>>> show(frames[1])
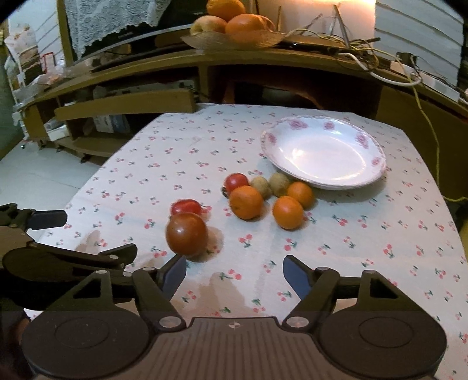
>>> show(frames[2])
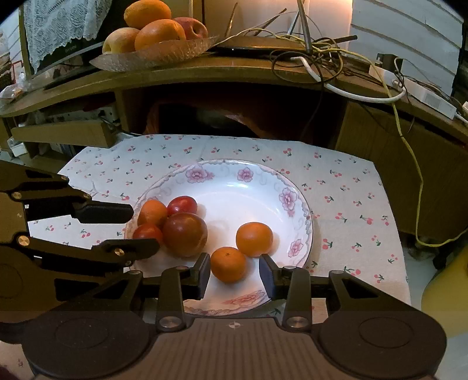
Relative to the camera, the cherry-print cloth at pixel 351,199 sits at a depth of 25.1 cm.
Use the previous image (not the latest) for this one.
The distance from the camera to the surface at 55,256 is 10.0 cm.
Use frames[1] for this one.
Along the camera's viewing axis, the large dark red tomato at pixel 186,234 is 18.2 cm out.
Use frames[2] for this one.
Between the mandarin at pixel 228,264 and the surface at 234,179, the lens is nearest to the mandarin at pixel 228,264.
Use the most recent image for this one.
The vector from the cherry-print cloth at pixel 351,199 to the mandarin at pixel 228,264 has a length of 18.3 cm.
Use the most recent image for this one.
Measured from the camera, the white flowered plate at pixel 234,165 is 25.5 cm away.
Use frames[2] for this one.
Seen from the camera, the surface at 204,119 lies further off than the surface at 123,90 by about 11.0 cm.
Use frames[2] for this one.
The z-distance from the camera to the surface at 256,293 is 16.0 cm.
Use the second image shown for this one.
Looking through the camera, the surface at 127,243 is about 13.2 cm away.
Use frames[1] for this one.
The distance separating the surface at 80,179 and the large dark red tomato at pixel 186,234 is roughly 85.0 cm.
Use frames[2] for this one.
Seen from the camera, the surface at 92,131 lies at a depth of 34.4 cm.
